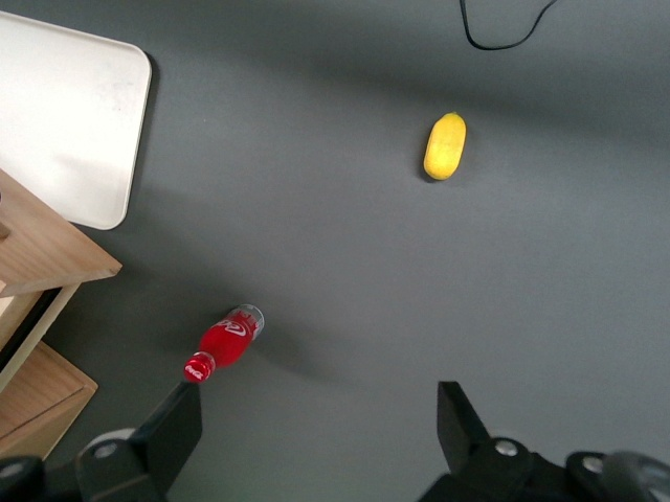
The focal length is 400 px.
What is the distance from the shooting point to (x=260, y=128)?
576 millimetres

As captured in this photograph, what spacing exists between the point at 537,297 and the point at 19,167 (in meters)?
0.794

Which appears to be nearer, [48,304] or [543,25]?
[48,304]

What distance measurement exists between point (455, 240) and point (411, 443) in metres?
0.324

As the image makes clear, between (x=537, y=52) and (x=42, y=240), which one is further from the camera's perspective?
(x=537, y=52)

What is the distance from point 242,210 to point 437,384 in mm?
392

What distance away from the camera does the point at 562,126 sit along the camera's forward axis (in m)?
0.556

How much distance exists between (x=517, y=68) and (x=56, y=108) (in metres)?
0.662

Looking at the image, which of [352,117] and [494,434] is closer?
[352,117]

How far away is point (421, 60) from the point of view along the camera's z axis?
554 millimetres

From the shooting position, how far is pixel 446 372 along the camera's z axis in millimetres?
608

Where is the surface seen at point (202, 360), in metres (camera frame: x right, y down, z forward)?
(-0.149, 0.118, 0.436)

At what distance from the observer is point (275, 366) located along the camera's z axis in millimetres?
619

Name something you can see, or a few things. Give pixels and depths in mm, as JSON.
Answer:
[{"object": "red bottle", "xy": [226, 339], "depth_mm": 487}]

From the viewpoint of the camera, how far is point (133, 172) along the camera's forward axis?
1.943 feet

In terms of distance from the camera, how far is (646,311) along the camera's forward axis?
582 millimetres

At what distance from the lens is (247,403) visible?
62.9cm

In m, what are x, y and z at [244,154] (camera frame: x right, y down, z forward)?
(-0.138, -0.140, 0.581)
